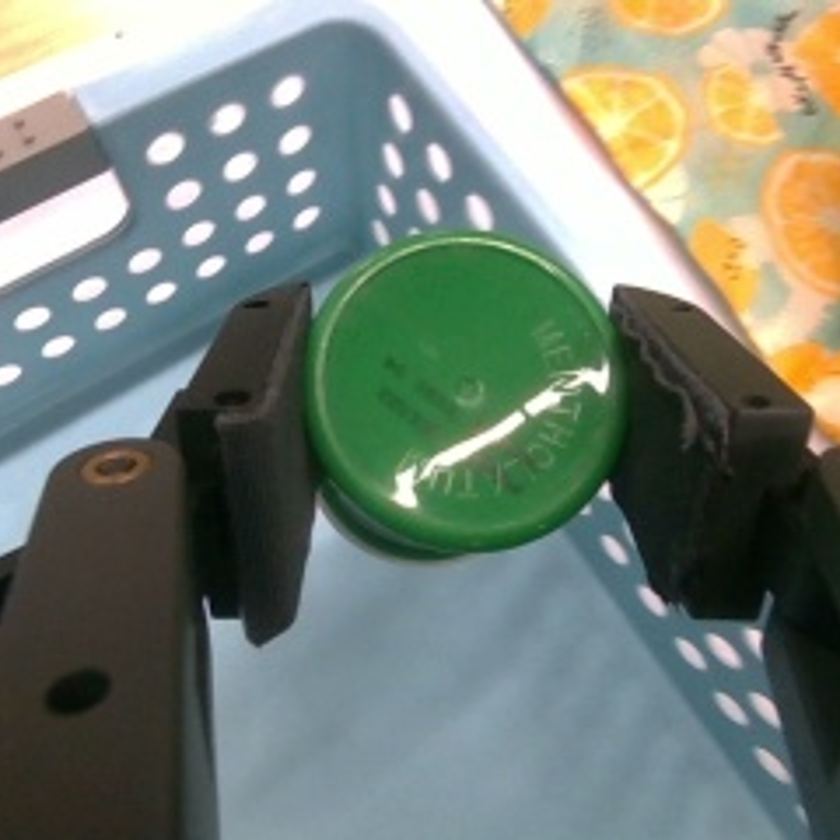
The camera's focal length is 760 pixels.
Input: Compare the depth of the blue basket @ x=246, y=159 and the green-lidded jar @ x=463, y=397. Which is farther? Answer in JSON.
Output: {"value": "blue basket"}
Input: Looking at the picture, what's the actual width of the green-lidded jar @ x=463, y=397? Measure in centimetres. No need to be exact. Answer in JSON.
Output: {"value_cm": 4}
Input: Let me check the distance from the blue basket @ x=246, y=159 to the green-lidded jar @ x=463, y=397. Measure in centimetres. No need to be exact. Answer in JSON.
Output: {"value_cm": 12}
